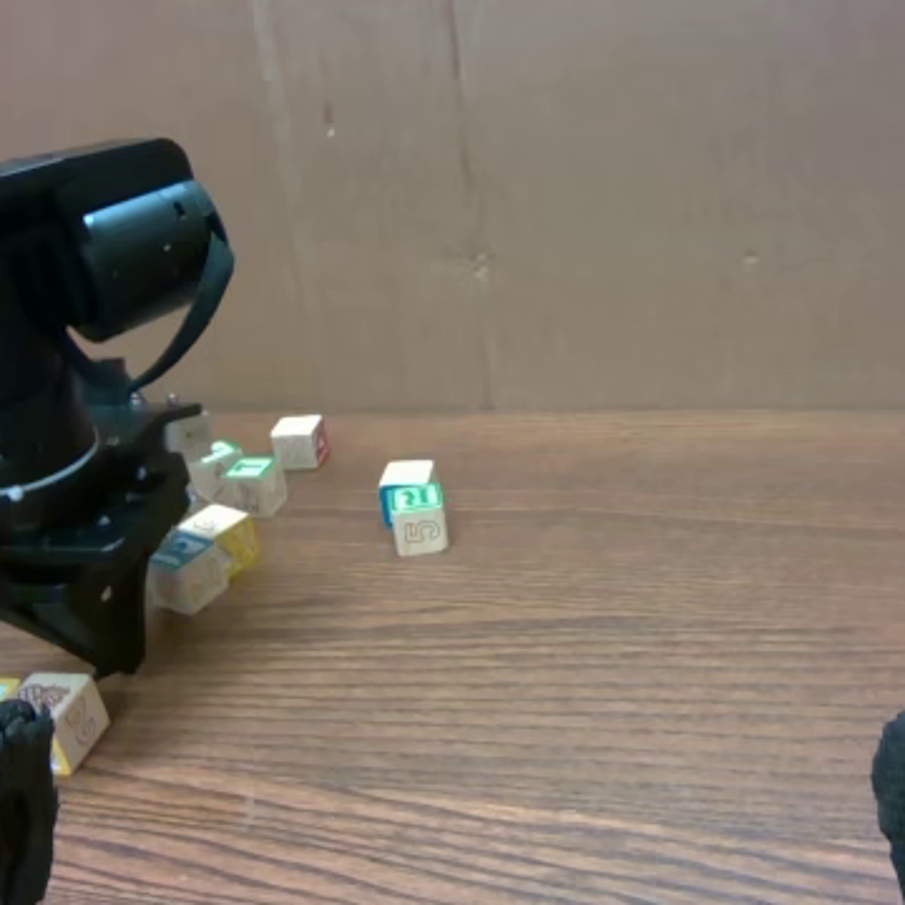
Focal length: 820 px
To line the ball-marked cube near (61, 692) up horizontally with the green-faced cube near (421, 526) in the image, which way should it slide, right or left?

right

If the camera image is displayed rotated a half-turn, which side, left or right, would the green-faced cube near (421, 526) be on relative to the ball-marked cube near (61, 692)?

left

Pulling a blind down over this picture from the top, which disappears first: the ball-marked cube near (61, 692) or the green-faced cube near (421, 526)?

the green-faced cube

